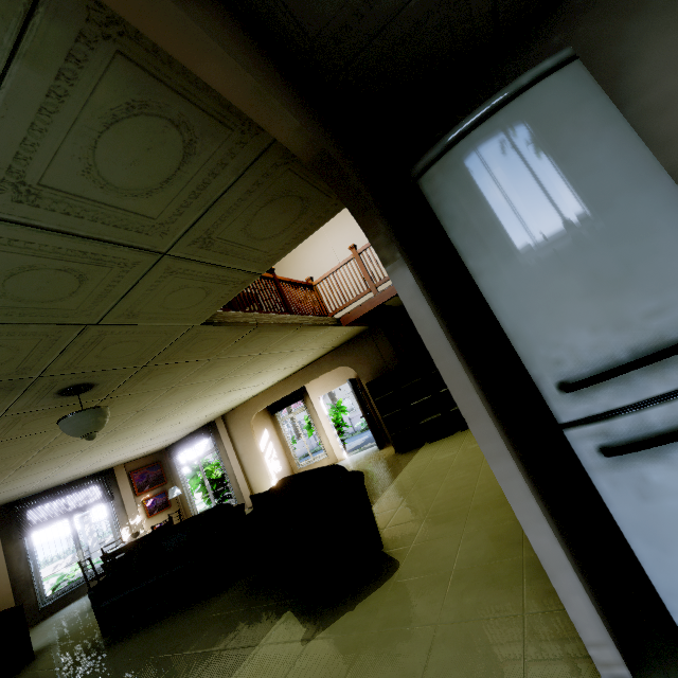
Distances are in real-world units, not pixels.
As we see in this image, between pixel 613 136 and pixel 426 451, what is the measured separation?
5956mm

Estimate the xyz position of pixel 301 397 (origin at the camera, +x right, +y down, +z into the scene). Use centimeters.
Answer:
(-126, 196, 1133)

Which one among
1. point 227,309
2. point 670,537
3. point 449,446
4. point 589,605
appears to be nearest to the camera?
point 670,537

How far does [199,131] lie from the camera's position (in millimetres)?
1624

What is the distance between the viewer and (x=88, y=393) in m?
4.04

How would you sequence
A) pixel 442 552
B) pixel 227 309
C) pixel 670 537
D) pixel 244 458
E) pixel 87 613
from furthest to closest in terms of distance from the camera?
pixel 244 458, pixel 87 613, pixel 227 309, pixel 442 552, pixel 670 537

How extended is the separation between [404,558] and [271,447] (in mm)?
9172

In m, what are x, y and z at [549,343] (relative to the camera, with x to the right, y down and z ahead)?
(0.84, 0.02, 1.35)

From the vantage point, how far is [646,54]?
1697 millimetres

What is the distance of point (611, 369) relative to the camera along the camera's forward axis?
1225mm

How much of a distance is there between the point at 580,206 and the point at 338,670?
270 centimetres

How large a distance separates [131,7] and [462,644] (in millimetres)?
2769

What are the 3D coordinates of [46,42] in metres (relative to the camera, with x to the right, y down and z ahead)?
(-0.96, -0.97, 1.11)

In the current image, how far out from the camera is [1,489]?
663 cm

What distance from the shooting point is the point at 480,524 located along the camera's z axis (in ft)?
9.37

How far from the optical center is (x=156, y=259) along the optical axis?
7.66ft

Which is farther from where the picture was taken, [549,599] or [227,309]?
[227,309]

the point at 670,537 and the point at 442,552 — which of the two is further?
the point at 442,552

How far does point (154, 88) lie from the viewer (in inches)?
53.9

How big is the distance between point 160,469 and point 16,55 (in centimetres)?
1255

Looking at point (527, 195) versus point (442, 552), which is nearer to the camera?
point (527, 195)

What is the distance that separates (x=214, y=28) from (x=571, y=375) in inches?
65.4

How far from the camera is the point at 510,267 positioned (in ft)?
4.61
